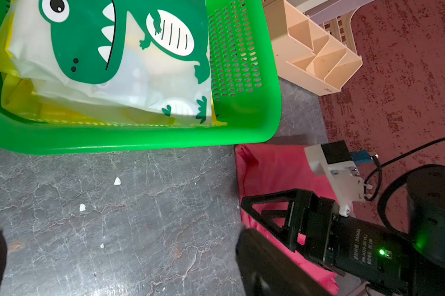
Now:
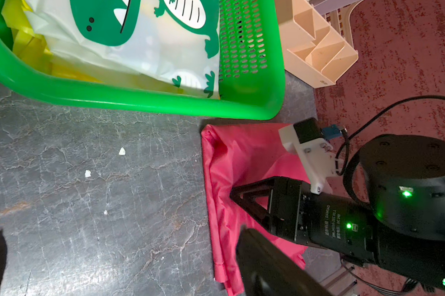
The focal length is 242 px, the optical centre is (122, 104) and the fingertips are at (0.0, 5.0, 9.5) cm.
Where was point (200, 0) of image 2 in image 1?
[187, 27]
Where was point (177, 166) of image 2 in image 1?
[175, 191]
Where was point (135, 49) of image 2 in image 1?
[122, 84]
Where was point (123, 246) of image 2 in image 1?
[122, 279]
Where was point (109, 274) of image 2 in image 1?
out of view
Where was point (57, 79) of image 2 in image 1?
[38, 129]
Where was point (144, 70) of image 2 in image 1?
[132, 103]
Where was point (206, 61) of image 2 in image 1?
[197, 87]
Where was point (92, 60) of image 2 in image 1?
[79, 98]
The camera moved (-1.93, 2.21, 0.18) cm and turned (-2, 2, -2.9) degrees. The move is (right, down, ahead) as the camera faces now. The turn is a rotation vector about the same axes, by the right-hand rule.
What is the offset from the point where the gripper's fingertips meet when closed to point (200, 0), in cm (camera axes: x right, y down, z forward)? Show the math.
In image 1: (187, 27)
Lens distortion: small, but non-square pixels can throw off triangulation
Depth ≈ 27.8 cm
Right of the camera ≈ 9.0 cm
Down from the camera ≈ -11.3 cm
From the fingertips = (right, down, depth) - fingertips = (9.0, -11.3, 27.8) - (0.0, 5.0, 9.5) = (9.0, -16.3, 18.3) cm
Between the fingers? no
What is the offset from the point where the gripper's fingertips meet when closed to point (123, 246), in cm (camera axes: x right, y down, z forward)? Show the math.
In image 1: (122, 279)
Lens distortion: small
Without the rotation = (122, 279) rotated by (2, -2, 2.9) degrees = (105, 266)
Disparity in y = 266 - 246 = 20 px
Pixels from centre = 266 - 104 = 162 px
Depth = (focal length * move down - pixels from centre * move ahead) / disparity = (242 * 2.21 - 162 * 0.18) / 20 = (534.82 - 29.16) / 20 = 505.66 / 20 = 25.3 cm
Right of the camera ≈ 0.2 cm
Down from the camera ≈ 13.9 cm
From the fingertips = (right, down, depth) - fingertips = (0.2, 13.9, 25.3) - (0.0, 5.0, 9.5) = (0.2, 8.9, 15.8) cm
Between the fingers? no
